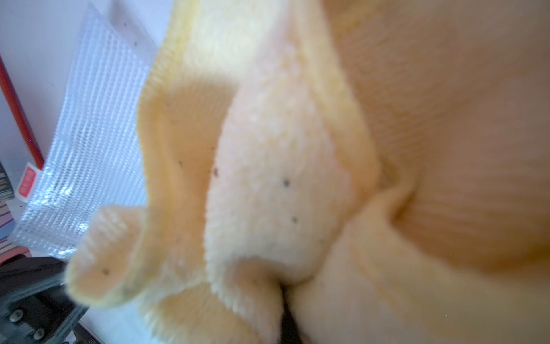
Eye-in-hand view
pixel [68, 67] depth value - 13.6 cm.
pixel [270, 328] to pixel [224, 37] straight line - 9.4 cm.
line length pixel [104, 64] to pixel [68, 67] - 4.8 cm.
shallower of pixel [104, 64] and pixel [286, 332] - Pixel [286, 332].
